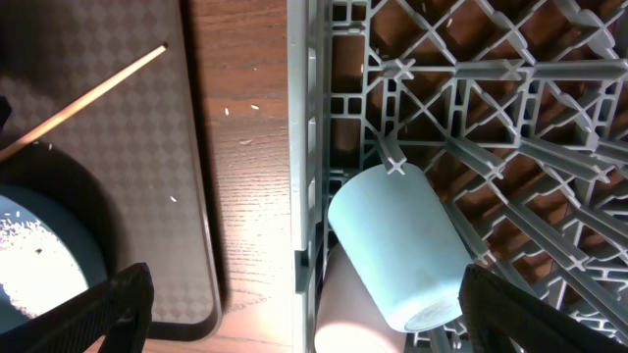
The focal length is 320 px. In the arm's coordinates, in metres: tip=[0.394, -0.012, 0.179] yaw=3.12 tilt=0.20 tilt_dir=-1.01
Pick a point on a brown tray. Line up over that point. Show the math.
Brown tray: pixel (114, 163)
Going straight down, the gripper lands at: (335, 160)
Gap right in the image ≈ -0.212 m
Gap up in the image ≈ -0.012 m
Image right, in the arm's axes = (cos(yaw), sin(yaw)) = (cos(3.12), sin(3.12)) = (-1.000, 0.022)
Image up, in the arm's axes = (-sin(yaw), cos(yaw)) = (-0.022, -1.000)
Move = gap right × image right + gap up × image up = -0.212 × (-1.000, 0.022) + (-0.012) × (-0.022, -1.000) = (0.212, 0.007) m
Goal = tip + move = (0.394, -0.012) + (0.212, 0.007) = (0.606, -0.005) m
Distance to move = √(0.212² + 0.007²) = 0.212 m
Lined up before the move (within 0.02 m)? 0.212 ≥ 0.02, so no
